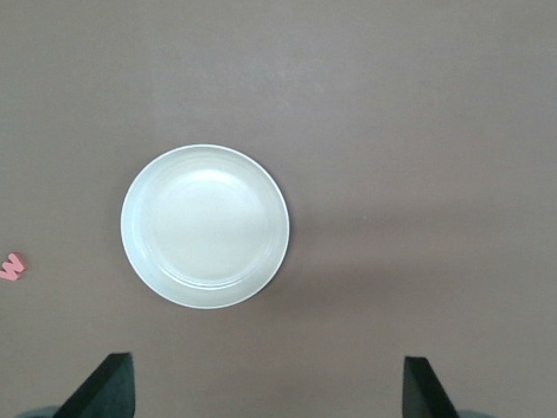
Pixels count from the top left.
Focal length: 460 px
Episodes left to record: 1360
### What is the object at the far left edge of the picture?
It is a small pink piece shaped like a letter, resembling a W or an M.

### What's the horizontal offset of the beige plate at <204, 226> from the tool tip in this view?
Left 10.6 centimeters.

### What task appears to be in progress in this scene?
The gripper appears to be positioned above a table, possibly to pick up or place an item.

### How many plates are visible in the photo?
One plate

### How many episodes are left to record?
1360 episodes

